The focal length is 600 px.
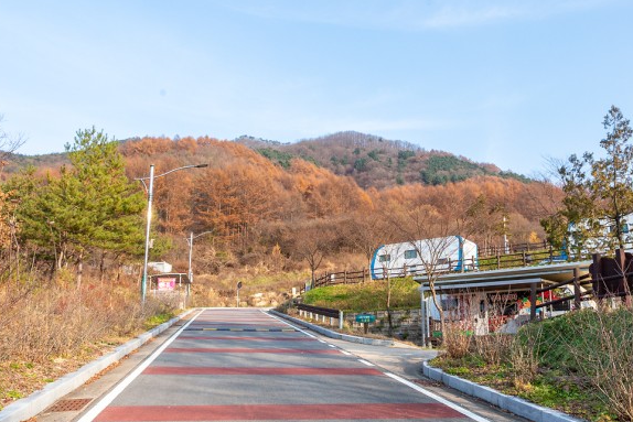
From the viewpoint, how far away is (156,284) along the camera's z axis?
5136cm

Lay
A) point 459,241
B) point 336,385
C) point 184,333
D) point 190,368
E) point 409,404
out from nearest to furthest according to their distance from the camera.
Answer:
point 409,404
point 336,385
point 190,368
point 184,333
point 459,241

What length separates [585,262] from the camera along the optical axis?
22156mm

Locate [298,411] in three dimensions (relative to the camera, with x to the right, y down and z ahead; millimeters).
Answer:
(-205, 2464, 7600)

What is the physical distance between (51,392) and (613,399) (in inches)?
271

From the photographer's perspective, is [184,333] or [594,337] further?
[184,333]

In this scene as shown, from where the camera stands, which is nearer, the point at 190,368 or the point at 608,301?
the point at 608,301

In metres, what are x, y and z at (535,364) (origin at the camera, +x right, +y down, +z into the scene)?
(3.32, 2.31, 8.99)

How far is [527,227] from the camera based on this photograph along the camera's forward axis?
59243 mm

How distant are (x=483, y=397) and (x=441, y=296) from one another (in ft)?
88.8

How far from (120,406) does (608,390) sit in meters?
5.94

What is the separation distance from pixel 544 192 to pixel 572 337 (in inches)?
1232

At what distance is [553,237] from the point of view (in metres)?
23.1

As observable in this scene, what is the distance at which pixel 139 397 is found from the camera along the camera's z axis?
8.73 metres

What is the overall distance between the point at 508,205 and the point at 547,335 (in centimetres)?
5714

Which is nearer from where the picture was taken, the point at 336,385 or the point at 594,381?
the point at 594,381

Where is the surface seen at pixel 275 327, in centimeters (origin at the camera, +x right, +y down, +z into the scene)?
(-180, 520, 2745)

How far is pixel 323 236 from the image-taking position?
3083 inches

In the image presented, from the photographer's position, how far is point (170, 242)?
54.3 metres

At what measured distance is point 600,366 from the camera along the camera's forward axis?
689 cm

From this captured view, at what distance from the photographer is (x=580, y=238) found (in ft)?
66.4

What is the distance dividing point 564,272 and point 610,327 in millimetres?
18832

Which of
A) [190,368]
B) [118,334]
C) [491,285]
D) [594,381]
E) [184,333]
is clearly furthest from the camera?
[491,285]
